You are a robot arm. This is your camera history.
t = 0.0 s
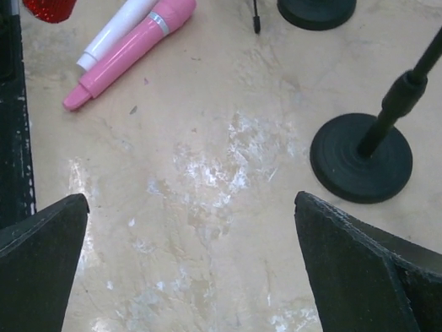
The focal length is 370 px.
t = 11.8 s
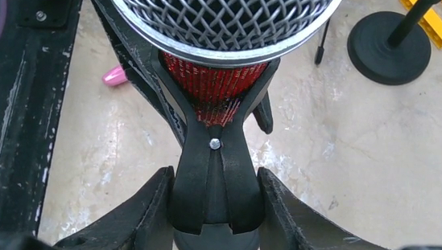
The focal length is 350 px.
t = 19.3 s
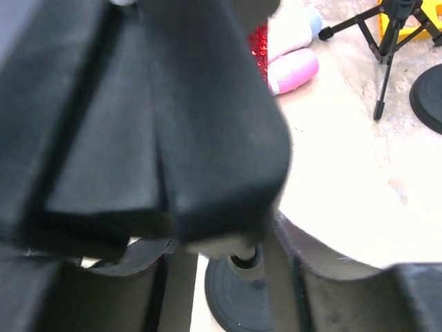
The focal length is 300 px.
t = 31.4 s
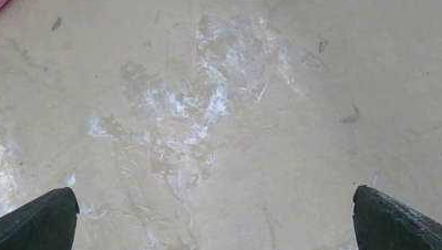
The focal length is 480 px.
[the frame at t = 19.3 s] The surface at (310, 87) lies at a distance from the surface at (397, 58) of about 13 centimetres.
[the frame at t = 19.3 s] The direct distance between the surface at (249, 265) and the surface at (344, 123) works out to 27 centimetres.
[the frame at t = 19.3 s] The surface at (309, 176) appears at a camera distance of 34 centimetres.
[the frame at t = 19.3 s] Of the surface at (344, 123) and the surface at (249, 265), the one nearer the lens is the surface at (249, 265).
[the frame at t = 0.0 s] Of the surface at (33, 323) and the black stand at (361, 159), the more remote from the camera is the black stand at (361, 159).
